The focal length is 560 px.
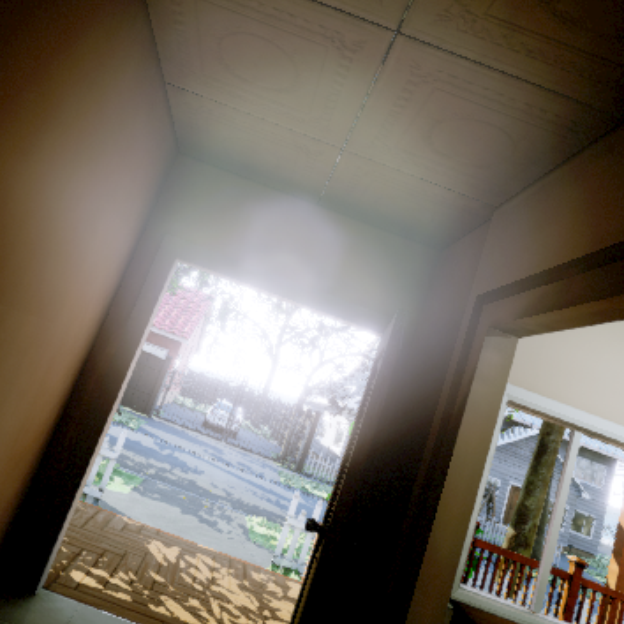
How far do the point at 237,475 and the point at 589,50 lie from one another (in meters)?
17.6

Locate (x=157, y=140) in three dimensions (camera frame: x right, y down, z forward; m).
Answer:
(-0.89, -0.99, 3.12)

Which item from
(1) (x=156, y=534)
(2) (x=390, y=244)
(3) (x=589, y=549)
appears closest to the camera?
(2) (x=390, y=244)

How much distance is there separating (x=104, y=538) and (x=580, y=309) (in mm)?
4113

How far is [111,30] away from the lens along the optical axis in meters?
2.02

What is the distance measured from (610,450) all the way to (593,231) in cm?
3929

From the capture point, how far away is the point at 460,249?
3459mm

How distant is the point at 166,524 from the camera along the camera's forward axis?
912 cm

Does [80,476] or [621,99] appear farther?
[80,476]

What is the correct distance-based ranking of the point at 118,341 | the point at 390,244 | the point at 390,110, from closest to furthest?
the point at 390,110 < the point at 118,341 < the point at 390,244

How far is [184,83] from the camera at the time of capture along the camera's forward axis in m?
2.78

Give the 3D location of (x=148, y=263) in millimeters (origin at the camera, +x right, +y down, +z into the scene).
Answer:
(-1064, -320, 3589)

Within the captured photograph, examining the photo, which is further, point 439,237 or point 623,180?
point 439,237

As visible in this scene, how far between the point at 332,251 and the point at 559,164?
1655 mm

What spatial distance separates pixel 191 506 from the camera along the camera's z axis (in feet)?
36.5

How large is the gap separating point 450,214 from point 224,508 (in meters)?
10.8

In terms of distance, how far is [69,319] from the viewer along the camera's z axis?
9.25 ft

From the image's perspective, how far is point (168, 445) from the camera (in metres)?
18.9

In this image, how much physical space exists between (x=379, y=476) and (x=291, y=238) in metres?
1.58

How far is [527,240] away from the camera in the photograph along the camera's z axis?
246cm

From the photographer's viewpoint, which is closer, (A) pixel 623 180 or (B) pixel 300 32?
(A) pixel 623 180

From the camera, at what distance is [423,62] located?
80.6 inches

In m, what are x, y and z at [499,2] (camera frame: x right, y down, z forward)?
(0.56, -0.94, 1.67)
